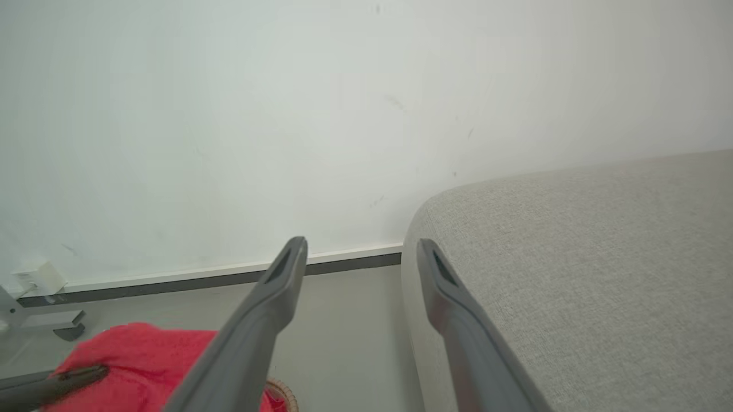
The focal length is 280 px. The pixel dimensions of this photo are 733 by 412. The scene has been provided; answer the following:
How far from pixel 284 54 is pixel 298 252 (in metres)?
0.56

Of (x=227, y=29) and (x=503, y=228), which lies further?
(x=227, y=29)

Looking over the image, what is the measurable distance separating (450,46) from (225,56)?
426 millimetres

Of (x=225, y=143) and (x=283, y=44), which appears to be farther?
(x=225, y=143)

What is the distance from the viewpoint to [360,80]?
0.55 m

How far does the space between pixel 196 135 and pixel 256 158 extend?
12.9 cm

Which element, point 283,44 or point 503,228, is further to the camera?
point 283,44

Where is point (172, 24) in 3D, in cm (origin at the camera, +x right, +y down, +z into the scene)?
(-34.9, -37.2, 48.4)

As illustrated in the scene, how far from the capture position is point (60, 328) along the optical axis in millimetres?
659

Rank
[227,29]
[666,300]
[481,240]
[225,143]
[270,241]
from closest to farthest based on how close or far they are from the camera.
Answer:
[666,300] → [481,240] → [227,29] → [225,143] → [270,241]

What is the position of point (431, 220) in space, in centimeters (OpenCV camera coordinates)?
(9.4, -1.2, 39.1)

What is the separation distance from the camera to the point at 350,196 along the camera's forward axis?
684mm

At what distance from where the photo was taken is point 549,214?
0.991 ft

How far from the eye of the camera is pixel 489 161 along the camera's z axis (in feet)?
2.13

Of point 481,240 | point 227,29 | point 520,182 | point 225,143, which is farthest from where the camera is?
point 225,143

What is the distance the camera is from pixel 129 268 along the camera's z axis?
77.3 centimetres

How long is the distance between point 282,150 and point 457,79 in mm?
396

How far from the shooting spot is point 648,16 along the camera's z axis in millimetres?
489

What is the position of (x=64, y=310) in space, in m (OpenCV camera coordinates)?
(-0.891, 0.243, 0.780)

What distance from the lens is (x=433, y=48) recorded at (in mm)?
522

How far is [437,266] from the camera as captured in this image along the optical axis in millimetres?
91

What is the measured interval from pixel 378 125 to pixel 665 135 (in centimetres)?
69.8

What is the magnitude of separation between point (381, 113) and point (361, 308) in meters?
0.46
